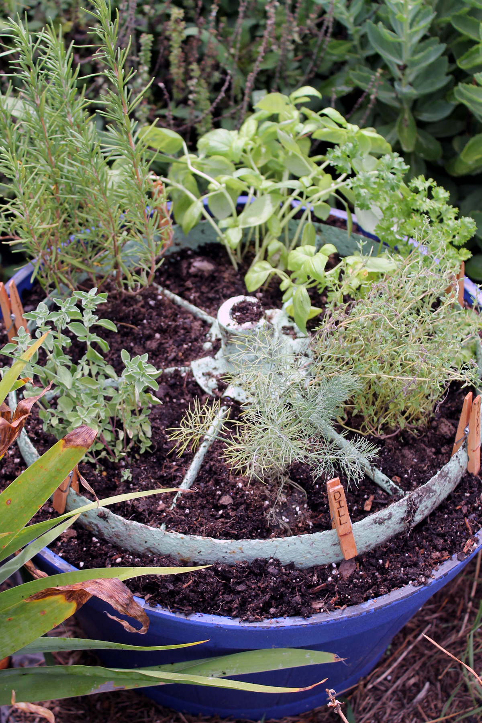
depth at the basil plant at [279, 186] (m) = 0.899
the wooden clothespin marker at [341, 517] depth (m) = 0.693
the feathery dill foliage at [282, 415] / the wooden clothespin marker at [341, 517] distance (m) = 0.101
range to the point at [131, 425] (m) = 0.802
